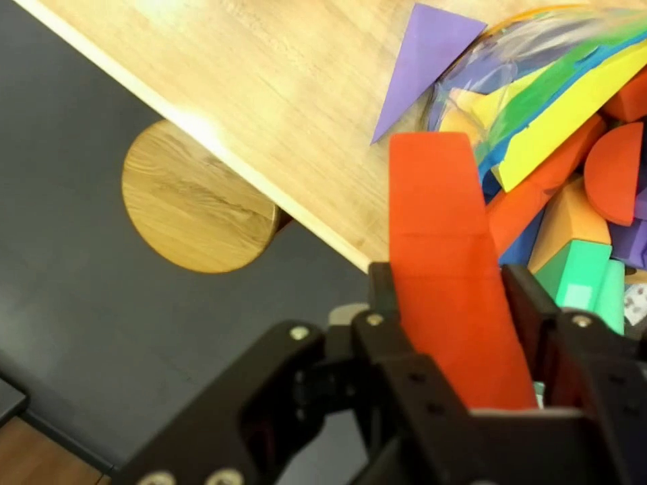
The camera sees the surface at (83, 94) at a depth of 1.78 m.
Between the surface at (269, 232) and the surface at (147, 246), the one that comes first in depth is the surface at (269, 232).
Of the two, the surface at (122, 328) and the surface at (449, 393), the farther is the surface at (122, 328).
